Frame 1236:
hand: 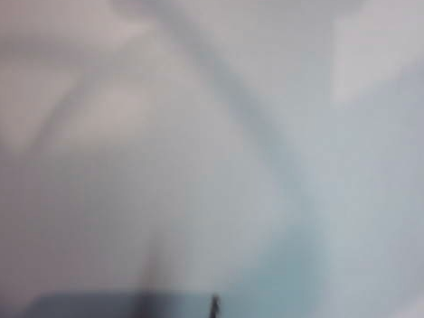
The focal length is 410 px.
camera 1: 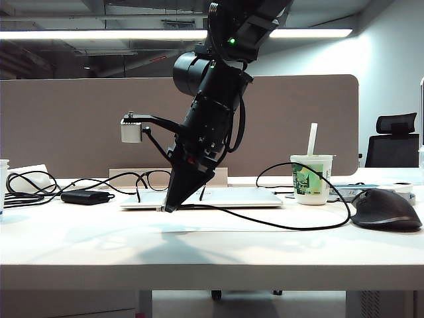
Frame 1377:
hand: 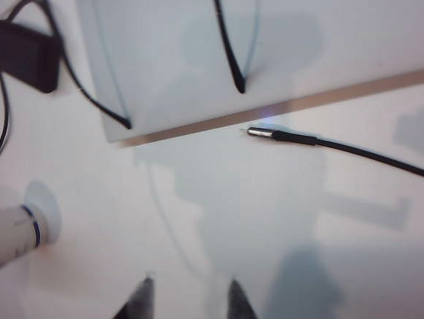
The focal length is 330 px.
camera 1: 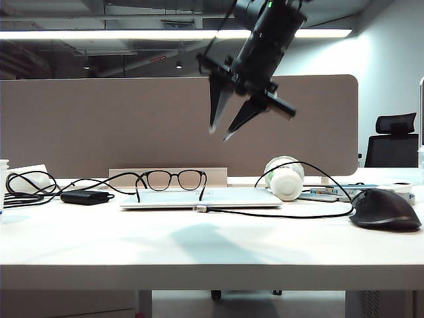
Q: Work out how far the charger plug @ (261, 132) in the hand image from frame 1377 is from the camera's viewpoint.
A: 222 mm
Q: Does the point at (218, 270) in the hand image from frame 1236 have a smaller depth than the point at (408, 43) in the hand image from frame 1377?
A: yes
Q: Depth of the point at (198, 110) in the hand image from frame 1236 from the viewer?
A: 132 mm
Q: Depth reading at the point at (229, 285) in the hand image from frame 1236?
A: 131 mm
